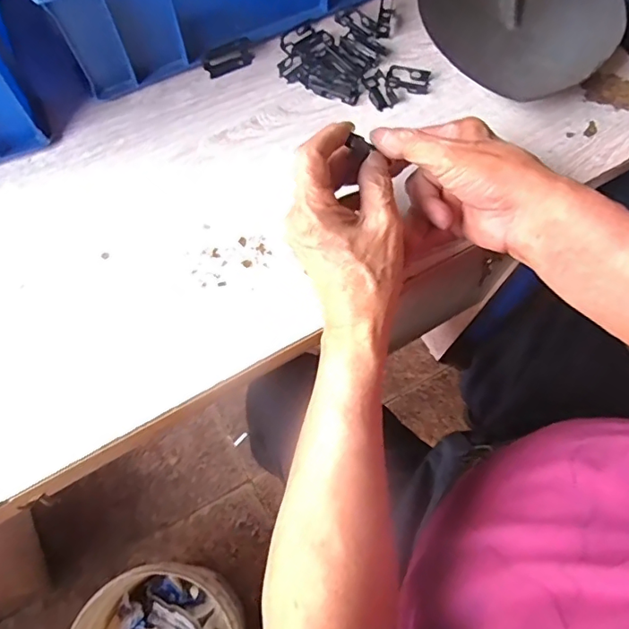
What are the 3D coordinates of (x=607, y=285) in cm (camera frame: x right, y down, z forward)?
(18.6, -1.9, 32.7)

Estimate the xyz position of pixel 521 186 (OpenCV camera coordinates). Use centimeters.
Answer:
(13.3, -8.2, 33.0)

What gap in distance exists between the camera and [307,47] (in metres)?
0.492

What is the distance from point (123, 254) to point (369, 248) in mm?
205

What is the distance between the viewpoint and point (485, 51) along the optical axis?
1.559 ft

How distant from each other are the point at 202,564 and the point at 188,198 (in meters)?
0.832

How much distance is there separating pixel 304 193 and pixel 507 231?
140mm

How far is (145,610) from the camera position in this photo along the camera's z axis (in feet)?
2.938

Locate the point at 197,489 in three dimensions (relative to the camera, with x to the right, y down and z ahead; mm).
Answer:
(-245, 367, 1080)

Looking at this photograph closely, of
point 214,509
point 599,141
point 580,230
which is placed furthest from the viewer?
point 214,509

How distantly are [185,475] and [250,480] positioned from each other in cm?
13.8

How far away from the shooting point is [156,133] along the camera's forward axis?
0.457 meters

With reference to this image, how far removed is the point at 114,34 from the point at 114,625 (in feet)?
3.126

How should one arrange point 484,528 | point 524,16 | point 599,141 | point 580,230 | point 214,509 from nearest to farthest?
point 580,230 < point 484,528 < point 599,141 < point 524,16 < point 214,509

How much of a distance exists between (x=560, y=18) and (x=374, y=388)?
0.417 metres

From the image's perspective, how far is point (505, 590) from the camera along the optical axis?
0.303 m

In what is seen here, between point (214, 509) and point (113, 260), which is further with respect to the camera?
point (214, 509)

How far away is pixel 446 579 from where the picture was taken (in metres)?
0.358

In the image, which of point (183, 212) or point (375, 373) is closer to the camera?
point (375, 373)

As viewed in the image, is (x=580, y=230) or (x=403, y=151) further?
(x=403, y=151)

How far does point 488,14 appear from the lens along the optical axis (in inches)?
19.92

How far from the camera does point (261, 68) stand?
1.595 feet

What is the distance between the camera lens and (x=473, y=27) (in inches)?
19.40
